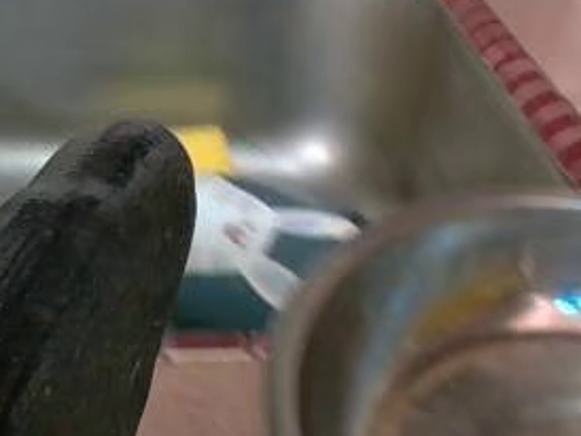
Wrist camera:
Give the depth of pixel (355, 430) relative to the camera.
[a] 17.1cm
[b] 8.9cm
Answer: [a]
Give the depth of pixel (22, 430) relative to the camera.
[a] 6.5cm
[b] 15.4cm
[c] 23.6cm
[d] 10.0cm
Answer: [a]
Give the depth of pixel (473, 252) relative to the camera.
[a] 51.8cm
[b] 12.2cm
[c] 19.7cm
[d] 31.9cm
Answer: [c]
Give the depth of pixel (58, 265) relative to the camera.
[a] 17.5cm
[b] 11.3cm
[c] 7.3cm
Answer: [c]
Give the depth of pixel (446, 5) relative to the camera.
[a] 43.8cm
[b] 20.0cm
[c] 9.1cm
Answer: [a]
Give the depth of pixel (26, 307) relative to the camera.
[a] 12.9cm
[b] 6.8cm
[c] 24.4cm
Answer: [b]
